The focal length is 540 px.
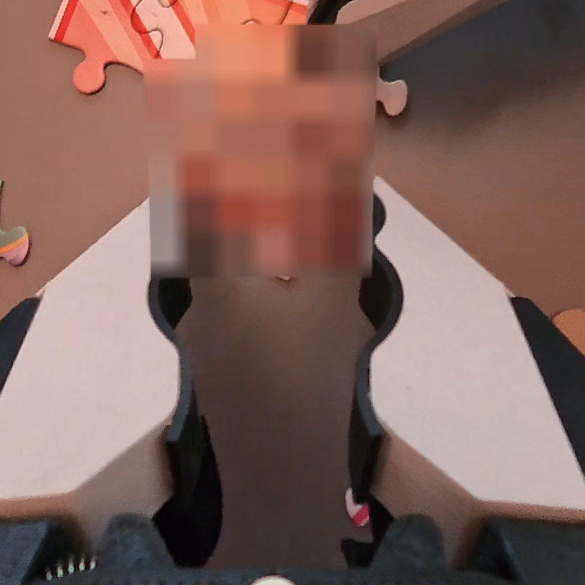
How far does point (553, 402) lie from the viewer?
77 mm

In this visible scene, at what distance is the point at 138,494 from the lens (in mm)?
71

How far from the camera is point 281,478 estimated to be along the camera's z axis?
0.163 meters

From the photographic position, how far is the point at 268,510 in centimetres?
16.4

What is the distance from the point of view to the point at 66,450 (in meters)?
0.069

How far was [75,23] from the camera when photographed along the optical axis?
156 mm

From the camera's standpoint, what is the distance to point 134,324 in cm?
8.7
